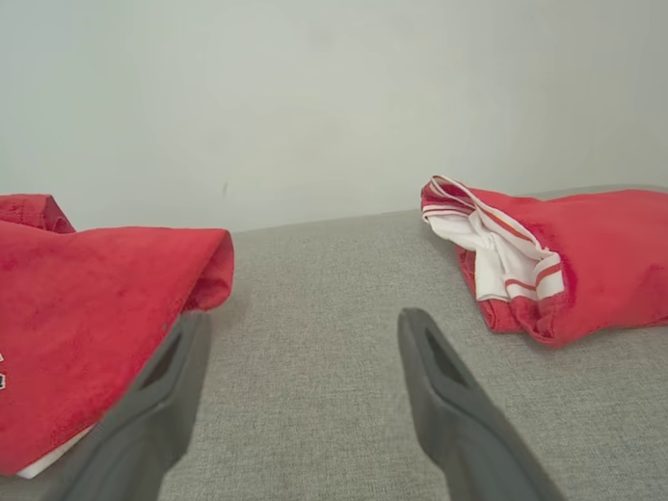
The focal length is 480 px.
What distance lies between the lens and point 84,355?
221 millimetres

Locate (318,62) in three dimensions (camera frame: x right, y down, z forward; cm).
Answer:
(-1.7, -20.8, 55.3)

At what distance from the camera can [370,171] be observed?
1.967 feet

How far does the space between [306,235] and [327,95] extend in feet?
0.702

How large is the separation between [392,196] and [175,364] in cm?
53.9

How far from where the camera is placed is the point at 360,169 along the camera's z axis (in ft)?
1.960

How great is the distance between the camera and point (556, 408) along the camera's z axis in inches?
8.29

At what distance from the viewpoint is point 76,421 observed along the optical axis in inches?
7.97

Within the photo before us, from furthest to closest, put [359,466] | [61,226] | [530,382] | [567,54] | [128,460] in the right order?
[567,54] → [61,226] → [530,382] → [359,466] → [128,460]

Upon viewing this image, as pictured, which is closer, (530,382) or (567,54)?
(530,382)

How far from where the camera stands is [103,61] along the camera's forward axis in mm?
548

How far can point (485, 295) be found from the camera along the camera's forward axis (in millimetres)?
267

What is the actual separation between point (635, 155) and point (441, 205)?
36.7 cm

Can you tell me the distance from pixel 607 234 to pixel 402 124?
33.7 centimetres

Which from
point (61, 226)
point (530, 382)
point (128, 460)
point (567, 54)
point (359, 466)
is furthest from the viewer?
point (567, 54)

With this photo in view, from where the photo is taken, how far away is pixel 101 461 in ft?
0.221

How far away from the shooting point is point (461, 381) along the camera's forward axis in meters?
0.086

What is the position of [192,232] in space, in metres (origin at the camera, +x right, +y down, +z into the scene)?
(-0.081, -0.010, 0.272)

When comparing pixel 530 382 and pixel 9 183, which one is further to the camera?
pixel 9 183

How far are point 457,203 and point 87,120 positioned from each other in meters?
0.450

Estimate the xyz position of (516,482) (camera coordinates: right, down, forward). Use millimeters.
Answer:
(27, 34, 66)

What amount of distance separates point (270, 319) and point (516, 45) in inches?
17.27
